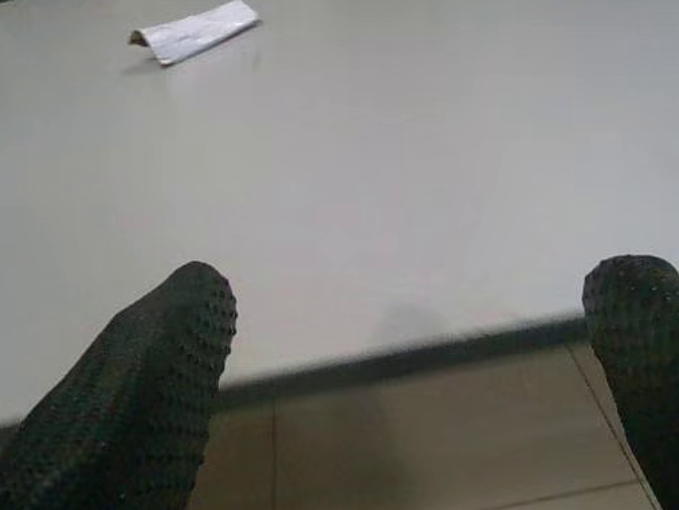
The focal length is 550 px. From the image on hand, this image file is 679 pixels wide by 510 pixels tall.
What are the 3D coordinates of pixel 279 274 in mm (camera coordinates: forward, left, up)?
(214, 23, -7)

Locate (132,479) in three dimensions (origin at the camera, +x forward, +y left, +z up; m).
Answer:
(0.063, 0.023, -0.025)

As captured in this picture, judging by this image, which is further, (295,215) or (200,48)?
(200,48)

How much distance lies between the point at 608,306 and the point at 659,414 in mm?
20

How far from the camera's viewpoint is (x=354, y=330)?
0.609 feet

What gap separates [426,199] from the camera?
0.752 ft

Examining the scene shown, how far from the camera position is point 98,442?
60 millimetres

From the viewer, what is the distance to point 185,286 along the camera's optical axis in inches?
3.45

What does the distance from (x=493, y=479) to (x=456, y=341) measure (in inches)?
29.13

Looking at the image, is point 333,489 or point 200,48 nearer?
point 200,48

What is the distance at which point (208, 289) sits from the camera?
0.296 ft

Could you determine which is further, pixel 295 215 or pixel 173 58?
pixel 173 58

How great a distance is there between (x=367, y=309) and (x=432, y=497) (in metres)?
0.727

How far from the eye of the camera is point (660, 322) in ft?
0.250

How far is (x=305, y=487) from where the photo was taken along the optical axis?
87.5 cm

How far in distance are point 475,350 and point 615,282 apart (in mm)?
91

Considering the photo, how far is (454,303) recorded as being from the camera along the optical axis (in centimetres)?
18.4

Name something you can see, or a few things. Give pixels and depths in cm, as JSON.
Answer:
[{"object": "paper scrap", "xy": [193, 32], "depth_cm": 43.3}]
